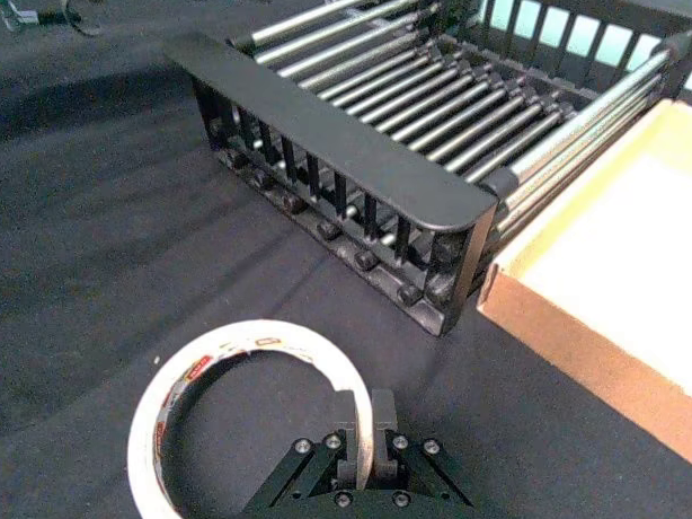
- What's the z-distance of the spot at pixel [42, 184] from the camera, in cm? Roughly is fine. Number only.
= 32
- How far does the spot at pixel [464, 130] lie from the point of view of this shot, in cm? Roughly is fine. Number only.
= 32
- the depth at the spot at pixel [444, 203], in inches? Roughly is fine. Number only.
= 6
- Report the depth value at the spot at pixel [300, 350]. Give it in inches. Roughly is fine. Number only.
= 8
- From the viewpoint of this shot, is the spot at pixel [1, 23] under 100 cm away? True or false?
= true
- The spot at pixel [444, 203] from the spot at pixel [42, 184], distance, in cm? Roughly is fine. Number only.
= 30
